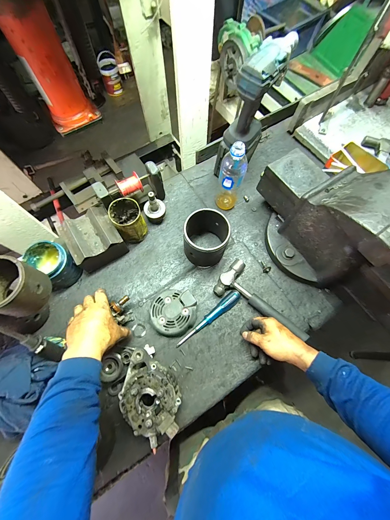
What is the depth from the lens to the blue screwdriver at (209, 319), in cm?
54.1
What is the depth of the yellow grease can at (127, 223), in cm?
57.7
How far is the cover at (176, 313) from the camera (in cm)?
54.4
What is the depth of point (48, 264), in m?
0.494
